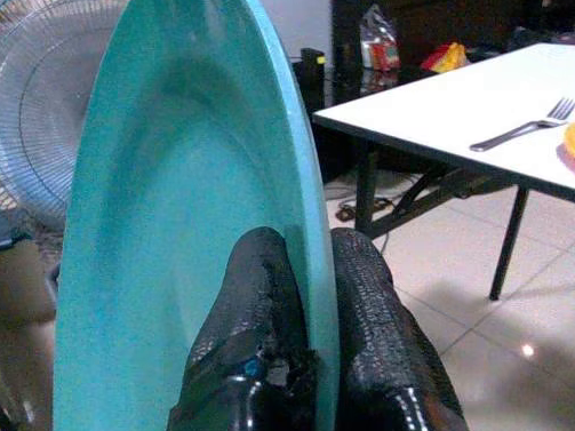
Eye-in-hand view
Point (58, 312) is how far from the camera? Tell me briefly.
The depth of point (58, 312) is 20.3cm.

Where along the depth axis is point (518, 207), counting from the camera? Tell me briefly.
The camera is separated from point (518, 207) by 109.8cm.

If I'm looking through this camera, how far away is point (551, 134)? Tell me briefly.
Seen from the camera, point (551, 134) lies at a depth of 56.0cm.

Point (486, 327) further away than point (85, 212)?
yes

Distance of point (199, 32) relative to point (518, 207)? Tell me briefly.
The direct distance between point (518, 207) and point (199, 32) works out to 112.3cm.

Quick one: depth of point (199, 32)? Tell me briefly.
From where the picture was taken, point (199, 32) is about 12.2cm away.

